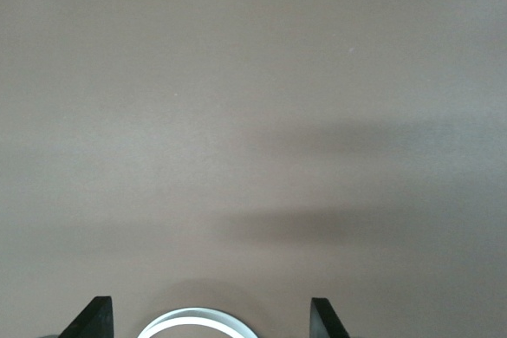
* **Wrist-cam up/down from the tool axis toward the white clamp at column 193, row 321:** Down
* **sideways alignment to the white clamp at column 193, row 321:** 3.0 cm to the left
